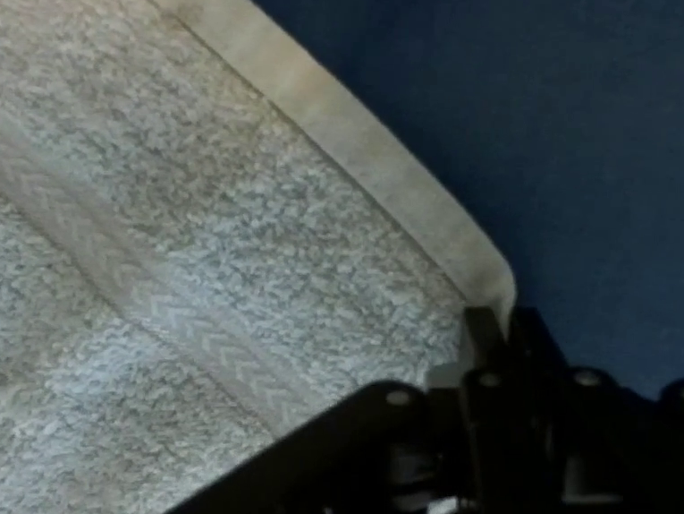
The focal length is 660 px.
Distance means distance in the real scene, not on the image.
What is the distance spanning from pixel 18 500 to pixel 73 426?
0.092 feet

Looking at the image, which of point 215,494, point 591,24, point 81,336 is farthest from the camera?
point 81,336

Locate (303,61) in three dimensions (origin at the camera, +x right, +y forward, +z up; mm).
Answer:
(-9, 163, 48)

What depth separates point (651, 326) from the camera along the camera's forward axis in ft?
0.56

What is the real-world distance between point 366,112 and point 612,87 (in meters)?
0.06

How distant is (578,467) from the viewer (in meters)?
0.11

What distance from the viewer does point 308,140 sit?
0.546 ft

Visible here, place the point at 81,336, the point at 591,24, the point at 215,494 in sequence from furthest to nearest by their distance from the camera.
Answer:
the point at 81,336, the point at 591,24, the point at 215,494

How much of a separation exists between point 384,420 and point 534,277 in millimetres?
77

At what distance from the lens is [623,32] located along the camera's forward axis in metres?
0.16

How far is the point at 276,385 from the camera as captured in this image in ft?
0.59

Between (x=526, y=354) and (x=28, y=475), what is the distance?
5.54 inches

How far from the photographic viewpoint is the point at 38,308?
0.18 meters

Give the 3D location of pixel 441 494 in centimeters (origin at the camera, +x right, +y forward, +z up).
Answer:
(1.9, 12.4, -4.6)

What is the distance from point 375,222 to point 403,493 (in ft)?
0.23

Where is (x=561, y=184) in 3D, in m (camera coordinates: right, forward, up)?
(0.057, 0.166, 0.019)

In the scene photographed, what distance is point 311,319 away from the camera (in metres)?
0.17

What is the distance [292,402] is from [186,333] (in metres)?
0.03

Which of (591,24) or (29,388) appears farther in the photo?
(29,388)

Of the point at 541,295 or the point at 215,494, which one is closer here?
the point at 215,494

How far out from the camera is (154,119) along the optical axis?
0.17 metres

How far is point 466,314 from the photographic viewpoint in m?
0.16
